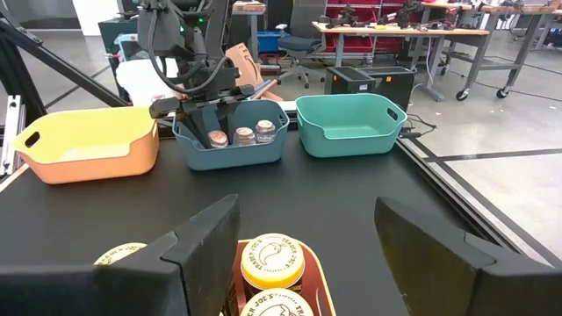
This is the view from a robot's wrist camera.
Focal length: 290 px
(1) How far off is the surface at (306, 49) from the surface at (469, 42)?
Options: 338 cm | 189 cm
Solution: 189 cm
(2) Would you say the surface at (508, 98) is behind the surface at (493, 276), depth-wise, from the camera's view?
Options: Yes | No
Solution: Yes
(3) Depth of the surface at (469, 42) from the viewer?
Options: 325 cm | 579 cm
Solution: 325 cm
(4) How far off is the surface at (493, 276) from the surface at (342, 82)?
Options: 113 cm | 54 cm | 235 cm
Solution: 235 cm
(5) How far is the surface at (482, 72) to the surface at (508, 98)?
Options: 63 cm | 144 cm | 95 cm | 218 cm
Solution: 63 cm
